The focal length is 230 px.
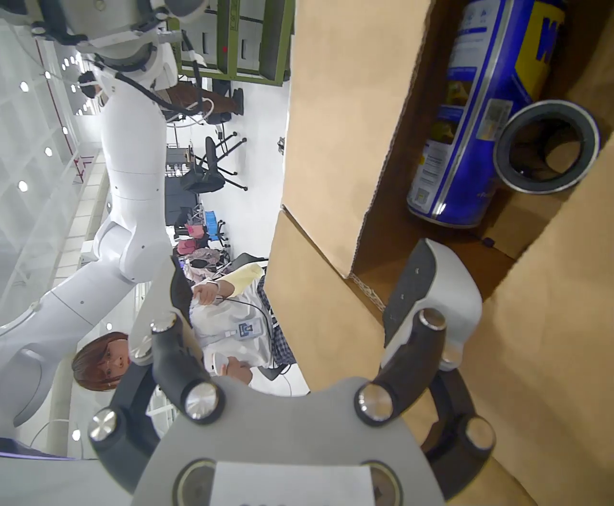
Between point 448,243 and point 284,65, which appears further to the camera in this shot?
point 284,65

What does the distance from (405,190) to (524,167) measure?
0.092m

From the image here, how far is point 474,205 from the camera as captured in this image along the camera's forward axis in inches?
6.74

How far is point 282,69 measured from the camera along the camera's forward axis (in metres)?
1.445

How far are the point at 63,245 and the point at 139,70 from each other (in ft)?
20.823

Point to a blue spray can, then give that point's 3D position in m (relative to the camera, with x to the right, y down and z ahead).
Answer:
(459, 120), at (0.112, -0.085, 0.147)

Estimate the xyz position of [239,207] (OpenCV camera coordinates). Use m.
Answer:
(-0.817, -0.525, 3.222)

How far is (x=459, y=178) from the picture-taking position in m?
0.162

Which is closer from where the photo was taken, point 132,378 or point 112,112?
point 132,378

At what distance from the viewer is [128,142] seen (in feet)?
0.984

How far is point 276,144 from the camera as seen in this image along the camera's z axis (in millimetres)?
1971

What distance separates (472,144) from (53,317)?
1.855ft

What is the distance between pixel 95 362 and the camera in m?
0.818

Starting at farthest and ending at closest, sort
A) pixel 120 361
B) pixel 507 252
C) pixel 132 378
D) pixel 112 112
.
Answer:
pixel 120 361 → pixel 112 112 → pixel 507 252 → pixel 132 378

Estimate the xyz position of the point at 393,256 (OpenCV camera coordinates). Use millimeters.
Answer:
(77, 9, 180)

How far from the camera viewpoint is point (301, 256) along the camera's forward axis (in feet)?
0.681

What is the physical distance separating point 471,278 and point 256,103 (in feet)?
8.488

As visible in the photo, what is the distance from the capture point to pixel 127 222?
360mm

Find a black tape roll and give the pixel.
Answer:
(548, 146)
